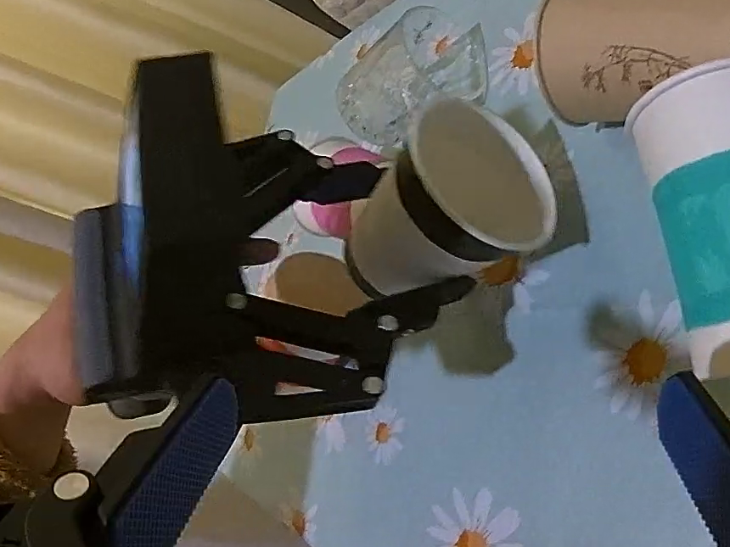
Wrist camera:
object width the black-banded white paper cup near column 469, row 195: 3.7 in
distance camera to the plain tan paper cup near column 606, row 41: 7.7 in
distance from camera to the black-banded white paper cup near column 469, row 195: 8.3 in
